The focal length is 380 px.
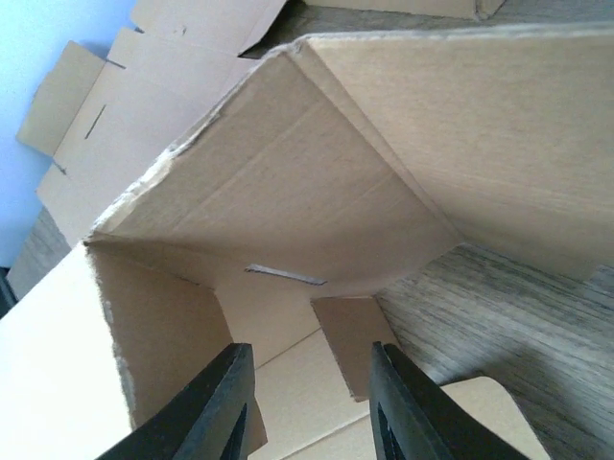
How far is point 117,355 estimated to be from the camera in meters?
0.081

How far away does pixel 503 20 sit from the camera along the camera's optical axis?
0.794 feet

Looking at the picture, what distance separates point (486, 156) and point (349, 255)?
88 millimetres

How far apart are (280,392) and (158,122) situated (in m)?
0.349

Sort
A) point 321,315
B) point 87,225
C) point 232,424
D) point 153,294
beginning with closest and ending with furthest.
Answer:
point 232,424 < point 153,294 < point 321,315 < point 87,225

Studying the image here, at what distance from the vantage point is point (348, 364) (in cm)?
18.6

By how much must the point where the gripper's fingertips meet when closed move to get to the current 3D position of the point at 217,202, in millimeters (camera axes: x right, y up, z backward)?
(-25, 42, -5)

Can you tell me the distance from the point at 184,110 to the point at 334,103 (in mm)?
376

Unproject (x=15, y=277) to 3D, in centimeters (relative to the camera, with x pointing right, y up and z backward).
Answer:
(-44.6, -7.3, -57.1)

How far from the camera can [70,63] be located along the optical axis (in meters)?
0.575

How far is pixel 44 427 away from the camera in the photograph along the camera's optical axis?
0.091 metres

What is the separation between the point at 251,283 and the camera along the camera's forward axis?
0.149 m

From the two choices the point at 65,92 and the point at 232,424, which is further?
the point at 65,92

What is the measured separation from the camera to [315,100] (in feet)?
0.283

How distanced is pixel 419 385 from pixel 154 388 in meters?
0.057

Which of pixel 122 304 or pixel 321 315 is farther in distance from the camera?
pixel 321 315

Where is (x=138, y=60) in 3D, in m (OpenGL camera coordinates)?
(-0.238, 0.242, -0.529)

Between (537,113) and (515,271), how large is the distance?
15.8 cm

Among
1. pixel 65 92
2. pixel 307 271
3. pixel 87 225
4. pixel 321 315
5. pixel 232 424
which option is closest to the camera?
pixel 232 424

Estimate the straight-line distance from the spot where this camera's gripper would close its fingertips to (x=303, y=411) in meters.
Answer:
0.166

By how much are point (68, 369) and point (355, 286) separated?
0.147 m

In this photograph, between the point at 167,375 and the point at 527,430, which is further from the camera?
the point at 527,430

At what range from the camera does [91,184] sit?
504 mm

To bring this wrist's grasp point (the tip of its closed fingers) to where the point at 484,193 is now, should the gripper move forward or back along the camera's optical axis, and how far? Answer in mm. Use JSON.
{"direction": "forward", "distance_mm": 19}

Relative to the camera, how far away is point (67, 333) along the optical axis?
3.52 inches

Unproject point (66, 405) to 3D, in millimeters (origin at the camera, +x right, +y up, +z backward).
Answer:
(-56, -41, -87)

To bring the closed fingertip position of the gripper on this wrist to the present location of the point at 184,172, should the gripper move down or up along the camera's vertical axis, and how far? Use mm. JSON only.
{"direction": "up", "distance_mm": 48}
